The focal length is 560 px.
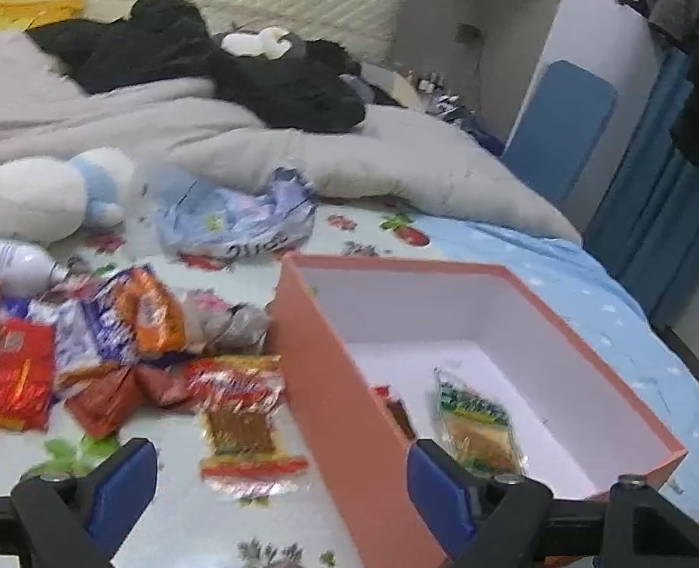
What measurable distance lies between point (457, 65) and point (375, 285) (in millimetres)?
2031

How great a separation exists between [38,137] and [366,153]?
0.57 m

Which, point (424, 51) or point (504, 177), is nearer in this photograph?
point (504, 177)

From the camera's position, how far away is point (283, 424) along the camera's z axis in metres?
0.53

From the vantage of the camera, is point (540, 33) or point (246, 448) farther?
point (540, 33)

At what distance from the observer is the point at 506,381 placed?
0.70 metres

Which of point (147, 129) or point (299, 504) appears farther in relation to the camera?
point (147, 129)

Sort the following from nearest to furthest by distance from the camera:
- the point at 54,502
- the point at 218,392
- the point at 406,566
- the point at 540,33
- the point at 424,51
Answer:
the point at 54,502 < the point at 406,566 < the point at 218,392 < the point at 540,33 < the point at 424,51

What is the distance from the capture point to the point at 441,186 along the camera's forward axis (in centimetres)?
107.8

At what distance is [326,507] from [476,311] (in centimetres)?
37.1

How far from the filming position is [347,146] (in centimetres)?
102.8

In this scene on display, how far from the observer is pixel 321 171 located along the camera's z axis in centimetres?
95.5

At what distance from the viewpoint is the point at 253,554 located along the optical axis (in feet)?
1.29

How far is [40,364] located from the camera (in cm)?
44.1

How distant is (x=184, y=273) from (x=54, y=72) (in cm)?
66.2

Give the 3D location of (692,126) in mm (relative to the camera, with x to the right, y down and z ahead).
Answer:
(1038, -479, 1419)

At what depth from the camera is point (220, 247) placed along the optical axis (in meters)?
0.73

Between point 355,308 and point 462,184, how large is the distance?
556mm

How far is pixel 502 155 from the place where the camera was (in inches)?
87.32

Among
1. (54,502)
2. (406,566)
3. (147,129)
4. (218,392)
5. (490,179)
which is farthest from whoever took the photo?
(490,179)

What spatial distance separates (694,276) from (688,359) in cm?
38.7

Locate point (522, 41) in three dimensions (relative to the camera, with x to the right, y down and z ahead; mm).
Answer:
(728, -993, 2097)

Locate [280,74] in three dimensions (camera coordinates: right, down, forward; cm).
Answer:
(-14.0, -45.2, 115.3)
